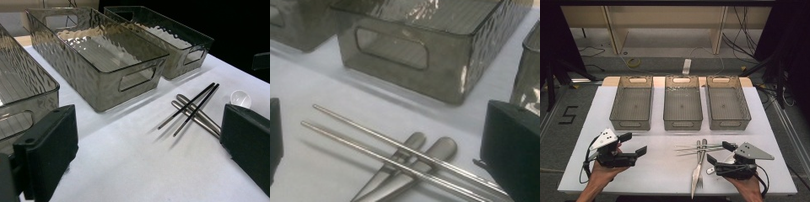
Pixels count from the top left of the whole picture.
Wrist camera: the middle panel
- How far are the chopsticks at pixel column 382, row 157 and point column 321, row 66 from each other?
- approximately 164 mm
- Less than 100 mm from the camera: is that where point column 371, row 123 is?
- no
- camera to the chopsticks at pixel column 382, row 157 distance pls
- approximately 228 mm
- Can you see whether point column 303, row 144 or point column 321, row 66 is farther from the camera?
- point column 321, row 66
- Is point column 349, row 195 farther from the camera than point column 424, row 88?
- no
